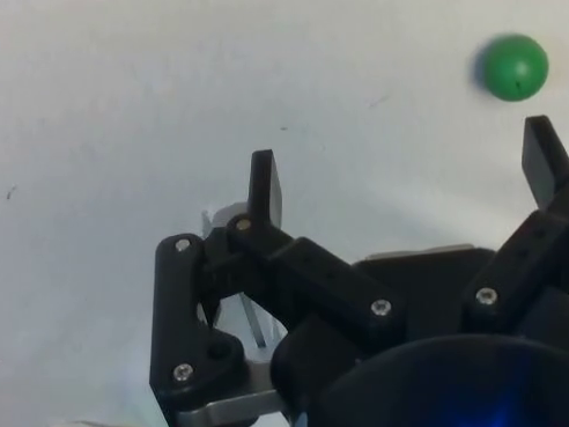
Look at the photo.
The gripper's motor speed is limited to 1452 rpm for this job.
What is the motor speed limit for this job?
1452 rpm
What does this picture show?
A black robotic gripper with its fingers open is above a whitish surface, with a small green ball near the upper right corner.
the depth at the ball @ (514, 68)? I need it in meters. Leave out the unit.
0.464
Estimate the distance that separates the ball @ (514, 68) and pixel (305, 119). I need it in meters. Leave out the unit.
0.152
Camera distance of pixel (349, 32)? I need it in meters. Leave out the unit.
0.489
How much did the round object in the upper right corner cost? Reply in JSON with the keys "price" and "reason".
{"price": null, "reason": "The photo can't show what the object cost."}
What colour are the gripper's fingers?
The gripper's fingers are black.
